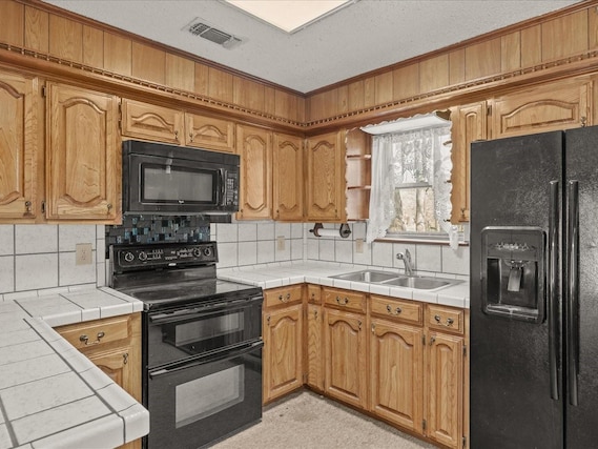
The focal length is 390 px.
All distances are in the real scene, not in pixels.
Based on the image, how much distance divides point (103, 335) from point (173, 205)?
0.81 metres

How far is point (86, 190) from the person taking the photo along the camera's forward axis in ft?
6.99

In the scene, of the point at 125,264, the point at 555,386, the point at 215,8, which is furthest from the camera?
the point at 125,264

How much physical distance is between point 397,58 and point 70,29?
1915 mm

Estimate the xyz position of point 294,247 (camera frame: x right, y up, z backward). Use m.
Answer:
(-0.04, -0.21, -3.56)

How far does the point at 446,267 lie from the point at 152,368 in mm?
1935

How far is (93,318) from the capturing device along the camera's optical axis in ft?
6.04

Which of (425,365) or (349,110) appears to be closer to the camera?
(425,365)

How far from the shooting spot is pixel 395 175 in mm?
2972

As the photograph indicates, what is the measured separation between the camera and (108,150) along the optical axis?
7.25 feet

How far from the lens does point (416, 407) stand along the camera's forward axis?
7.32 feet

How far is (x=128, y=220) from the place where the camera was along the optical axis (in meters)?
2.51

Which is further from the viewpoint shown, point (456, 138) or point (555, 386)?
point (456, 138)

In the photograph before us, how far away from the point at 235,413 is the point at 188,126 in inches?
72.0

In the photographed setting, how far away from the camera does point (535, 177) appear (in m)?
1.63

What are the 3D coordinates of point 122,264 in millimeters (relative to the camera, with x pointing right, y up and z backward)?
(-1081, -245, -2408)

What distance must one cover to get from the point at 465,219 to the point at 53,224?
2278 millimetres

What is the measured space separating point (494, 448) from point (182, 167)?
2.22m

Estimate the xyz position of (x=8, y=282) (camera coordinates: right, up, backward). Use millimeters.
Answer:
(-1546, -309, -2116)

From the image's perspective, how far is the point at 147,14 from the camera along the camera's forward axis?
80.6 inches

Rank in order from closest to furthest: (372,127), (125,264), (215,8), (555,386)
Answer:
1. (555,386)
2. (215,8)
3. (125,264)
4. (372,127)

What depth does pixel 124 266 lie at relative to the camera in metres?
2.41

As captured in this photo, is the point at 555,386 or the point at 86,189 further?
the point at 86,189
